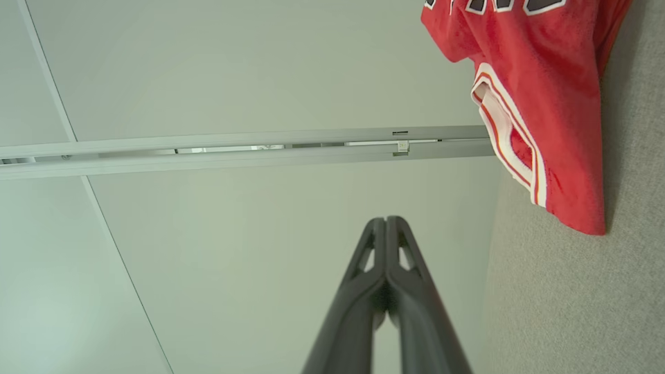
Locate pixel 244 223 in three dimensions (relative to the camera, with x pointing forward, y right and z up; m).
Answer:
(0.853, -0.210, -0.088)

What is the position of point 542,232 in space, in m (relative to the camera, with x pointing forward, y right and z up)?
(0.281, 0.187, -0.040)

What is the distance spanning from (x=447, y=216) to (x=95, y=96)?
0.821m

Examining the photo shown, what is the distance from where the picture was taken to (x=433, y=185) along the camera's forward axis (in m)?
0.750

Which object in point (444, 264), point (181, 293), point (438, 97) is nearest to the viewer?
point (438, 97)

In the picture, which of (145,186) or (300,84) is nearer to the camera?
(300,84)

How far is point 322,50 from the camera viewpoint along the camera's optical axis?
0.686 m

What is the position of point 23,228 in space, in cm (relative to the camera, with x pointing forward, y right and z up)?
(94.3, -79.5, -10.9)

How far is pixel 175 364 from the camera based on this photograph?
1065 millimetres

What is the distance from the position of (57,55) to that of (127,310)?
0.667 meters

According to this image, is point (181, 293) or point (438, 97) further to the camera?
point (181, 293)

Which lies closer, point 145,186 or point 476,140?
point 476,140

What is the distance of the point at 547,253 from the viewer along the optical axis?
27.1 cm

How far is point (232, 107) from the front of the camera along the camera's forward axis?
2.477ft

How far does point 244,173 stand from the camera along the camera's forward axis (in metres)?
0.807

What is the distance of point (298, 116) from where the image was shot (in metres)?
0.745

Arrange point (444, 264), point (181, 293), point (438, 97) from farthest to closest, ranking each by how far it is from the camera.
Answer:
point (181, 293)
point (444, 264)
point (438, 97)

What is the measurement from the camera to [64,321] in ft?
3.459

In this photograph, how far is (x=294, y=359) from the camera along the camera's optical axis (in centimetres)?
99.0

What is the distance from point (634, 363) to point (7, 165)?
3.924ft

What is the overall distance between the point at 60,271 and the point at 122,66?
24.08 inches

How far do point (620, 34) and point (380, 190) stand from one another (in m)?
0.610

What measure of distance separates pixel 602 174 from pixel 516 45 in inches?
3.93
